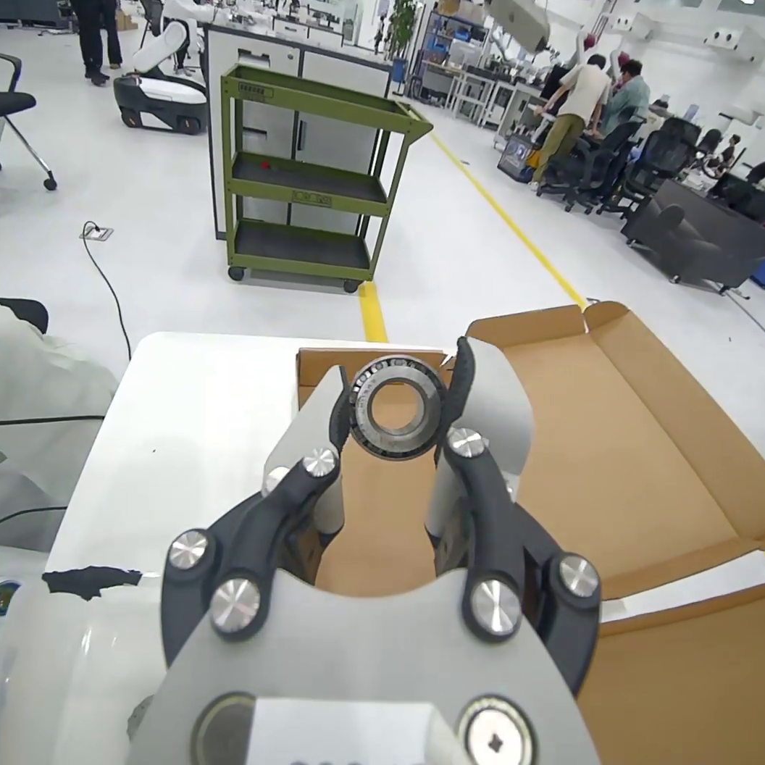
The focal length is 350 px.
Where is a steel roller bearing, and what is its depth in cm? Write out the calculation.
Location: (413, 439)
Opposite edges: (386, 458), (404, 356)
Size in the image = √((404 - 386)² + (458 - 356)²) = 104 px
Actual size ≈ 3.6 cm
Distance = focal length · actual size / size in the image = 350 · 3.6 / 104 = 12.1 cm
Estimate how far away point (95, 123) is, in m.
2.25
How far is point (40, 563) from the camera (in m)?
0.45
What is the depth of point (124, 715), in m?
0.24
